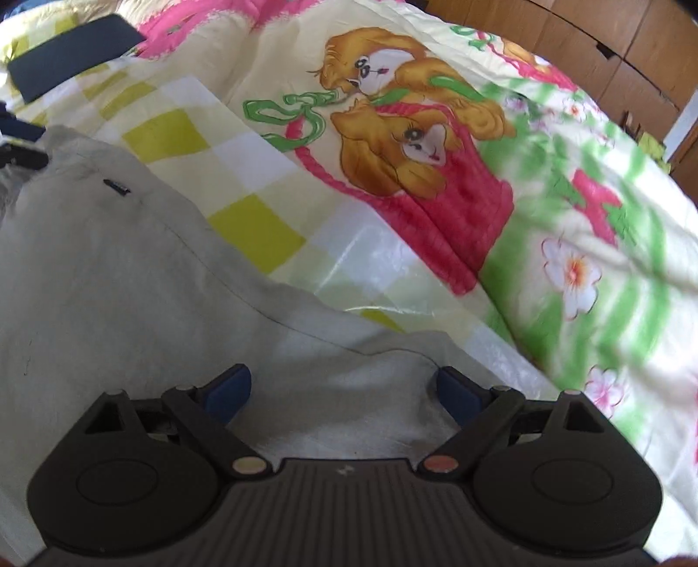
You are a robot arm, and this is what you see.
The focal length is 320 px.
Which is the more distant of point (75, 360) and point (415, 229)? point (415, 229)
Give me the depth of point (400, 244). Give it in inches. Leave out the unit. 6.7
Point (310, 9): less than 7.2 inches from camera? (Y/N) N
I want the one farther from the camera, point (374, 37) or point (209, 230). point (374, 37)
i need the depth for point (102, 116)
Give it in inches. Leave out the unit. 7.1
